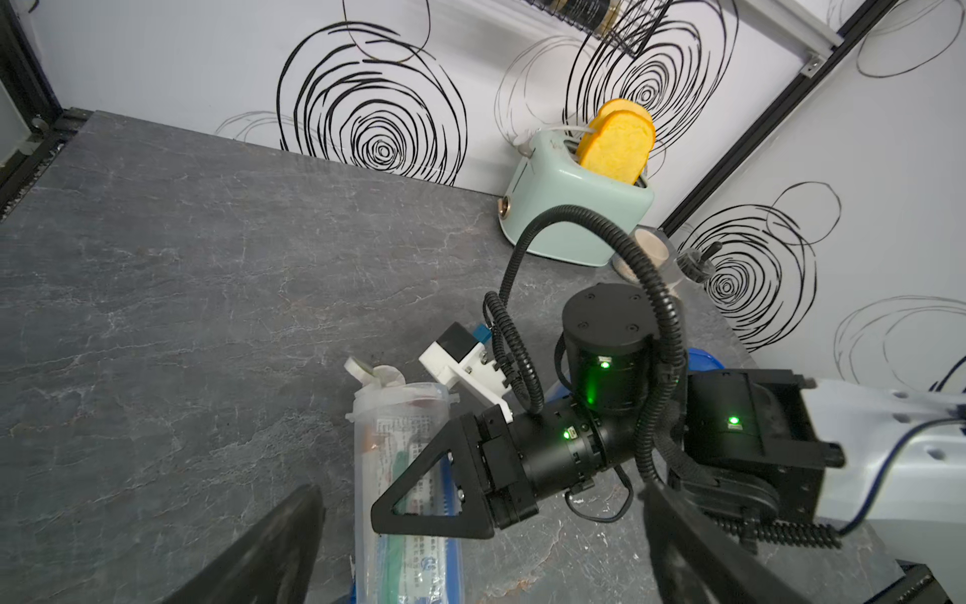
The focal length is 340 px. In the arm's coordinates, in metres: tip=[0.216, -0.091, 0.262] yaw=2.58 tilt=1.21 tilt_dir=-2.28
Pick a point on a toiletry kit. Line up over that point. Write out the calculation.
Toiletry kit: at (410, 559)
Where the gripper would land: (381, 562)
Gap right in the image ≈ 0.016 m
Gap up in the image ≈ 0.001 m
Image right, in the arm's axes = (cos(yaw), sin(yaw)) = (cos(2.58), sin(2.58)) = (-0.846, 0.533)
Image up, in the arm's axes = (-sin(yaw), cos(yaw)) = (-0.533, -0.846)
Move = gap right × image right + gap up × image up = 0.016 × (-0.846, 0.533) + 0.001 × (-0.533, -0.846) = (-0.014, 0.008) m
New position = tip + move = (0.216, -0.091) + (-0.014, 0.008) = (0.202, -0.083) m
Length of the move = √((-0.014)² + 0.008²) = 0.016 m
Lined up before the move (within 0.02 m)? 0.016 < 0.02, so yes
